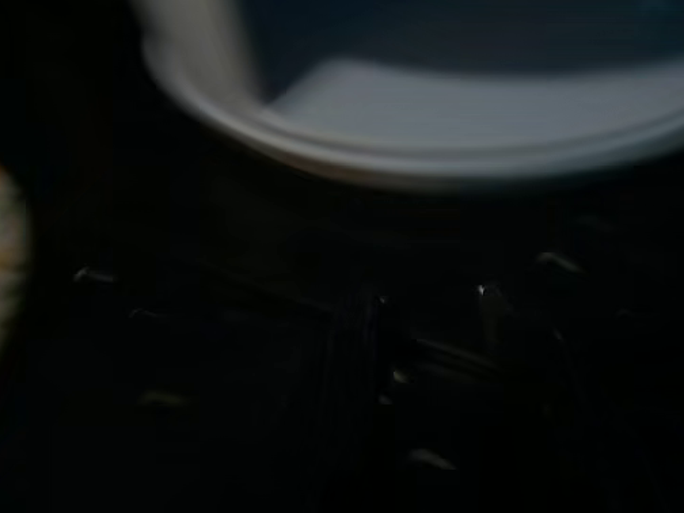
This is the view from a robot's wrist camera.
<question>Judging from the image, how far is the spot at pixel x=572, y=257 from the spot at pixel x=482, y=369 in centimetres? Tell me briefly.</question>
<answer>My estimate is 3.8 centimetres.</answer>
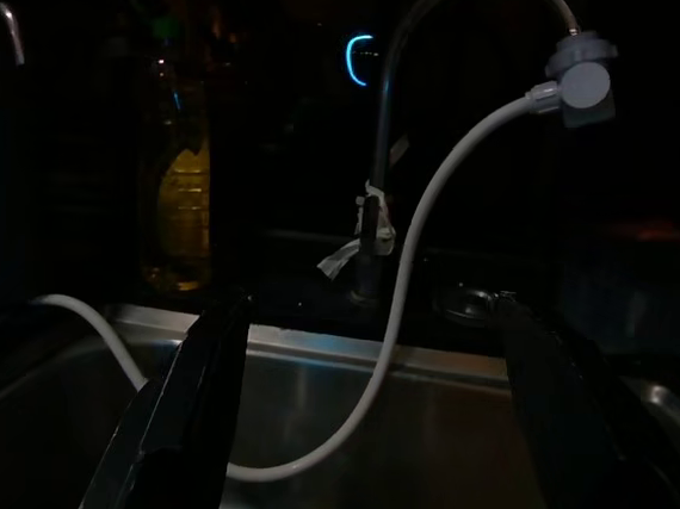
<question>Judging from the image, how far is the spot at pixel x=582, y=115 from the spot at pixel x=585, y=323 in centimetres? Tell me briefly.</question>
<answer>My estimate is 20.0 centimetres.</answer>
